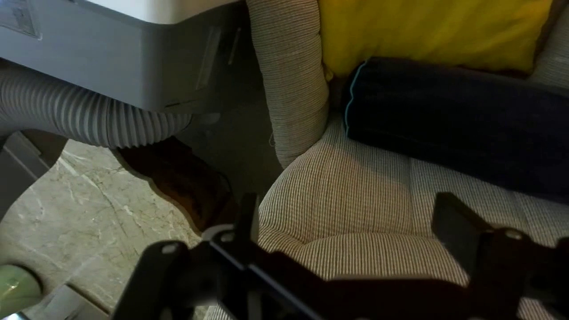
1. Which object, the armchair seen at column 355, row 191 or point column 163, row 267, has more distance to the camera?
armchair seen at column 355, row 191
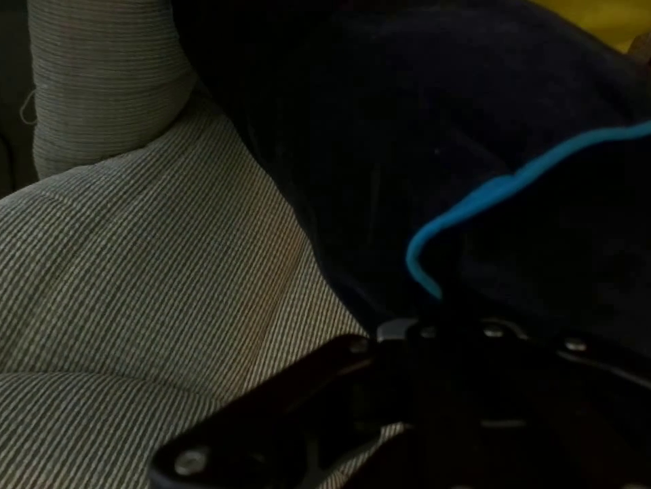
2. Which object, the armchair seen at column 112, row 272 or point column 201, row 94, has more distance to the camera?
point column 201, row 94
